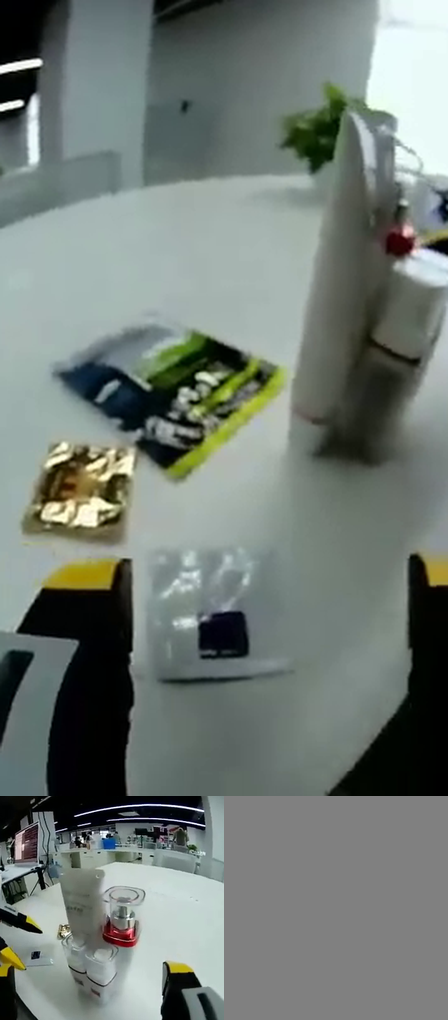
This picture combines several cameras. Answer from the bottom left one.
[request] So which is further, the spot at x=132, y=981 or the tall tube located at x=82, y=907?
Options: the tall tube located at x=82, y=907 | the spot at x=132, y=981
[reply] the spot at x=132, y=981
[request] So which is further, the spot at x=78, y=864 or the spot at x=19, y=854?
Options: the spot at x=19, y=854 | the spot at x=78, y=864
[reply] the spot at x=78, y=864
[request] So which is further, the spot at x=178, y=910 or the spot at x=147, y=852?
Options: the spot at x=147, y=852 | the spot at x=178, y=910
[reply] the spot at x=147, y=852
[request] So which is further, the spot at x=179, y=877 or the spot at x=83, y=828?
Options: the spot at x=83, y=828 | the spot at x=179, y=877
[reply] the spot at x=83, y=828
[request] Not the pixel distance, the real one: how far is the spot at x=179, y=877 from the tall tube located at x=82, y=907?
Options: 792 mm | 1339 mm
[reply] 792 mm
